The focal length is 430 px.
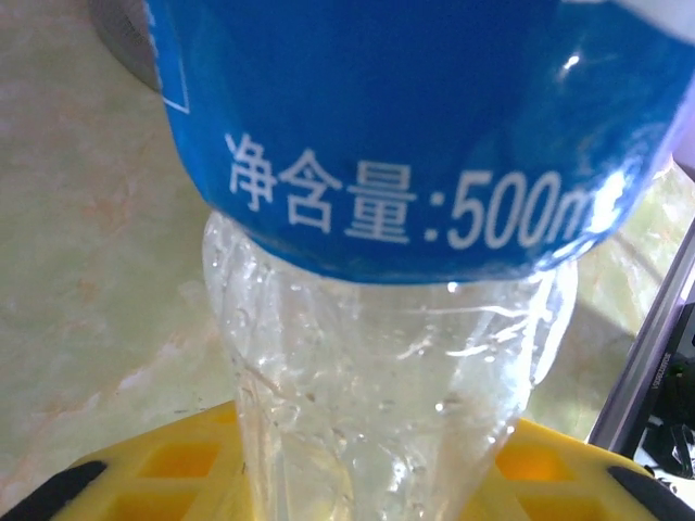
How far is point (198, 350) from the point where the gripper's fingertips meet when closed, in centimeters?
17.9

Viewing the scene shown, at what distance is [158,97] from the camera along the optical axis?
0.294m

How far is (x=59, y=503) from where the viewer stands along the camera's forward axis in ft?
0.168

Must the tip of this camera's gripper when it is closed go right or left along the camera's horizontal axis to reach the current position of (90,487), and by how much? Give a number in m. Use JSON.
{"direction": "left", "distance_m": 0.034}

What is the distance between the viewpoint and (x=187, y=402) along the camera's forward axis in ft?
0.780

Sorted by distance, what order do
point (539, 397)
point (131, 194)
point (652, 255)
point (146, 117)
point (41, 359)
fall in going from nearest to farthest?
point (41, 359), point (131, 194), point (146, 117), point (539, 397), point (652, 255)

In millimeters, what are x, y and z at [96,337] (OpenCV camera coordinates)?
(-138, 42, 233)

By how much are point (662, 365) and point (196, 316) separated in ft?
1.292

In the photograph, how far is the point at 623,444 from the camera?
13.13 inches

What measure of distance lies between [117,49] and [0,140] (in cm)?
9.7

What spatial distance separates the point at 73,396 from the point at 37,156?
0.144m

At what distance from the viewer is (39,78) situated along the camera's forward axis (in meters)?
0.270

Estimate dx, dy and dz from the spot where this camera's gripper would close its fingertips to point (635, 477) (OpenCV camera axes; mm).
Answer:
(38, 0, -37)

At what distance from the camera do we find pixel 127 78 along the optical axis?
0.291 meters

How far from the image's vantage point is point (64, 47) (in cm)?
28.3

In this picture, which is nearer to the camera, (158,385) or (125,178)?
(158,385)

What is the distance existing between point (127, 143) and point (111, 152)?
0.012m

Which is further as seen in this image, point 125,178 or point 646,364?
point 646,364

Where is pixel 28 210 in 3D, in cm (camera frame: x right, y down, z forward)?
(-18.3, -2.9, 24.2)

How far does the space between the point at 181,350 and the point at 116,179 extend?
115 millimetres

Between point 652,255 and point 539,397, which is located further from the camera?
point 652,255

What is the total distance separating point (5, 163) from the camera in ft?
0.808

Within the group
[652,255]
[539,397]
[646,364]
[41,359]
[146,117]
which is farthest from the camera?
[652,255]

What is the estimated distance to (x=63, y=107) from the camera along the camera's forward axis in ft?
0.882

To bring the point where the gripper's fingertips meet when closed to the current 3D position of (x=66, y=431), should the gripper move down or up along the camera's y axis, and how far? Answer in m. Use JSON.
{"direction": "down", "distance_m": 0.057}

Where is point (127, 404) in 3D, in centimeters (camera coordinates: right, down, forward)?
(-11.8, 7.7, 22.7)

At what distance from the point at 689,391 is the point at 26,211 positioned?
1.624ft
